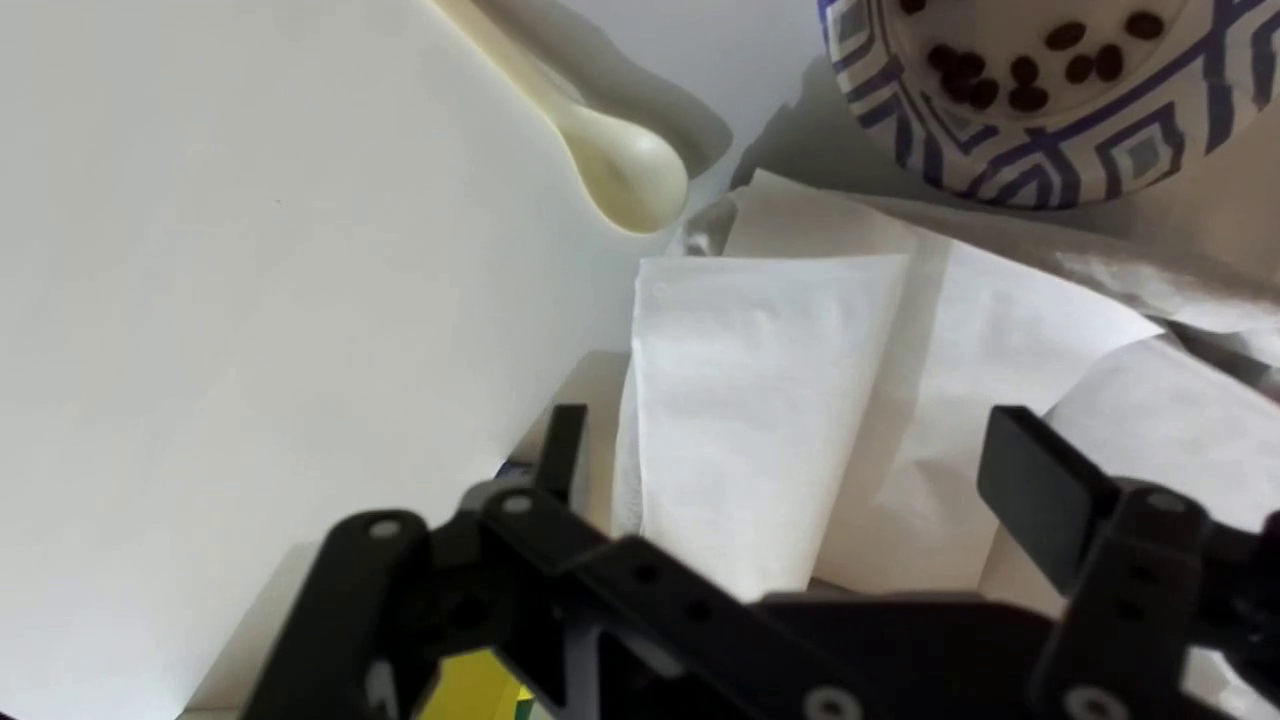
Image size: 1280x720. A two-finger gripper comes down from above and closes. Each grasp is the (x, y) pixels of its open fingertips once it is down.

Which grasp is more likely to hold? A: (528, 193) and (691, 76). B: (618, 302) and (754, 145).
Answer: A

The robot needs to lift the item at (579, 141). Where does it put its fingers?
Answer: [[555, 197], [668, 93]]

